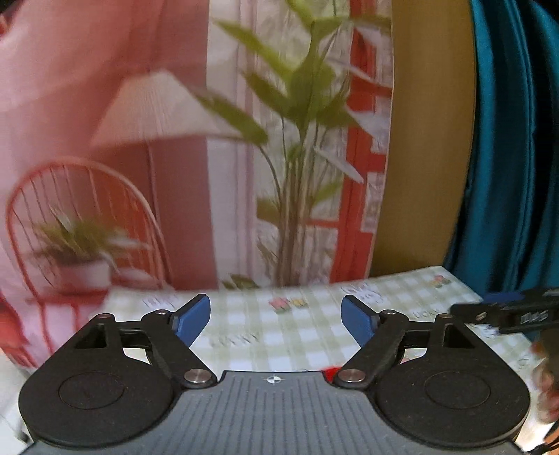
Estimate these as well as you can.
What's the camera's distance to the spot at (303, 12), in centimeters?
37.8 cm or so.
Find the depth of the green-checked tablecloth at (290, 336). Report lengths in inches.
It's roughly 18.7 in from the lens.
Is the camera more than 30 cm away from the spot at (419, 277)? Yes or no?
yes
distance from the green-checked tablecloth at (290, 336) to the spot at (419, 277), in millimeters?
Looks like 435 mm.
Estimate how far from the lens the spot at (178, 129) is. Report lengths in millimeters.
It's roughly 437 mm from the lens.
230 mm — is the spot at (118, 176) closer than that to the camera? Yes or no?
no
